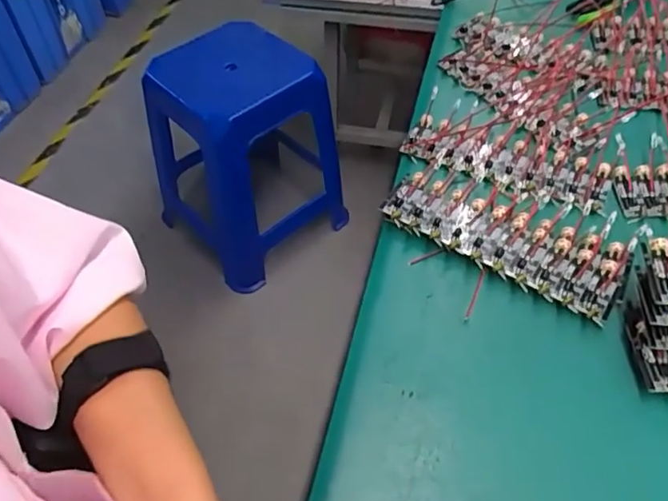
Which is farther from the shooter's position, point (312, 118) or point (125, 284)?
point (312, 118)

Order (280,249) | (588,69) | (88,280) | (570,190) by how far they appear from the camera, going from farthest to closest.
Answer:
(280,249)
(588,69)
(570,190)
(88,280)

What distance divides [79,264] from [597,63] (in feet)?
1.537

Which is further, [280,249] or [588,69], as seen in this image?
[280,249]

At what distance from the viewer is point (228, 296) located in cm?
130.8

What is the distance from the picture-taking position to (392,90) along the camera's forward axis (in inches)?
67.06

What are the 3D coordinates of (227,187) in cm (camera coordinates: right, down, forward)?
(-23.0, -13.5, 116.4)

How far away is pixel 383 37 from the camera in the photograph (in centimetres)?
174.1

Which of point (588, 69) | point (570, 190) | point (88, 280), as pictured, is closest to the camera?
point (88, 280)

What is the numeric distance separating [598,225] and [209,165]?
2.910ft

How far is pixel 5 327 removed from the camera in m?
0.243

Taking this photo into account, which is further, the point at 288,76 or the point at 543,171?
the point at 288,76

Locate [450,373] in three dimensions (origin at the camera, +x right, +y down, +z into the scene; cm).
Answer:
(7.1, 7.6, 33.3)

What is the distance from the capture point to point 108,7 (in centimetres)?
210.1

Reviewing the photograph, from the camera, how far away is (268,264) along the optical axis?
4.152ft

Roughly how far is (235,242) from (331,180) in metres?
0.267

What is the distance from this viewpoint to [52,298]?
284 millimetres

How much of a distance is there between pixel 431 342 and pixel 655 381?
0.415ft

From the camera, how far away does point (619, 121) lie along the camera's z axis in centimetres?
45.3

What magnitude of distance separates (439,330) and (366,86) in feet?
4.804

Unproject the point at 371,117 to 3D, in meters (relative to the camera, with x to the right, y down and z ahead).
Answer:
(0.116, -0.413, 1.721)

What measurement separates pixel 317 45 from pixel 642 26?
1.098m

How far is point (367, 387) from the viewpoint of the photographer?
0.327 m
